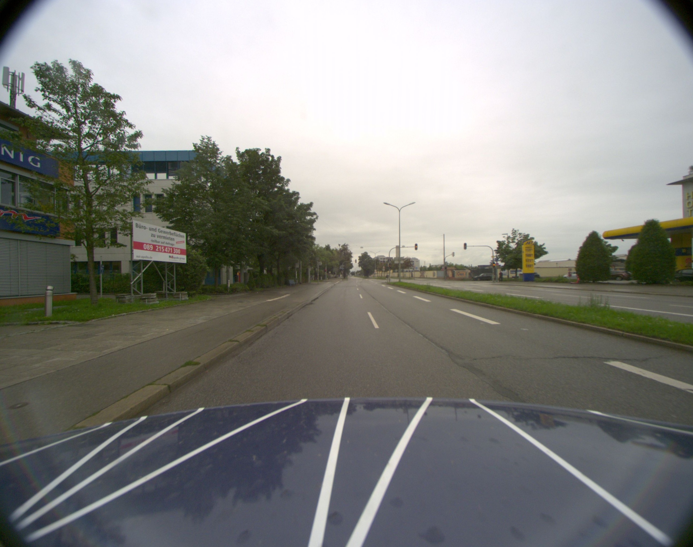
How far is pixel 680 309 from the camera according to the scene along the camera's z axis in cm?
1044

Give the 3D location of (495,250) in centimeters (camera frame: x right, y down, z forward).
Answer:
(2248, -395, 3696)

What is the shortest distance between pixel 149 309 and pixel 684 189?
220 ft

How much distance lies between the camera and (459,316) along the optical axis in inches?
359

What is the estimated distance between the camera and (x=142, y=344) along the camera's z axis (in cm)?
553

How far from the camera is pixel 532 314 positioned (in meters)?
7.75

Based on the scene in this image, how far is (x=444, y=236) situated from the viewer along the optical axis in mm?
61465

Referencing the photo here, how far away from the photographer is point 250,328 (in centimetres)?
725

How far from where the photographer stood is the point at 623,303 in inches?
493

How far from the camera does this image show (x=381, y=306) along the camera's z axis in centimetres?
1263

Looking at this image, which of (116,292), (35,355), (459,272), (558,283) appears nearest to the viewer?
(35,355)

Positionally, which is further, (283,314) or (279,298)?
(279,298)

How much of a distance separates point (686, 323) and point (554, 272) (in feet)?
194

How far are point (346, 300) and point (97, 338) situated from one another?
1202 centimetres

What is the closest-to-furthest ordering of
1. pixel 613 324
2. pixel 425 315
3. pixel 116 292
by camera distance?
pixel 613 324
pixel 425 315
pixel 116 292

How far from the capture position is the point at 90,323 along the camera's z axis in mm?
7148

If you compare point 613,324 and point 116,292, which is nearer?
point 613,324

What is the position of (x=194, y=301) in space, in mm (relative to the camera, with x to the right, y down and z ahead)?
(-7639, 1284, 12151)

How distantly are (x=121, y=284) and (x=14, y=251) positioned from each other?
8558 millimetres

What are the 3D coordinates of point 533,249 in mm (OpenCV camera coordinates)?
(26278, -3867, 34512)

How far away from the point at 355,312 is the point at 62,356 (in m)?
8.58

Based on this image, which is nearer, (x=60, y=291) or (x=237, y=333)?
(x=237, y=333)

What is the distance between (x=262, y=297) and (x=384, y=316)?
9.86 meters
